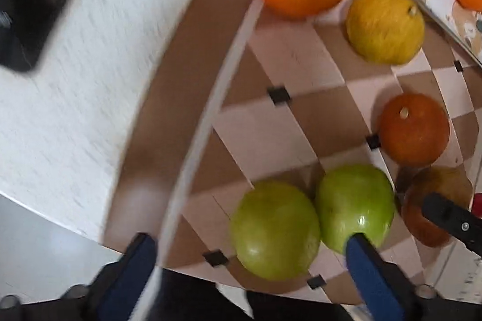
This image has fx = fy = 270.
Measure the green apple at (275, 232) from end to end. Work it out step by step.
True size ~ 5.5 cm
Edge pixels: (252, 272), (300, 191)
Apparent size = sqrt((300 - 252)**2 + (272 - 191)**2) = 94 px
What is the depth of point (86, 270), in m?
0.921
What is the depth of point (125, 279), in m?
0.079
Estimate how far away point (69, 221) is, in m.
0.163
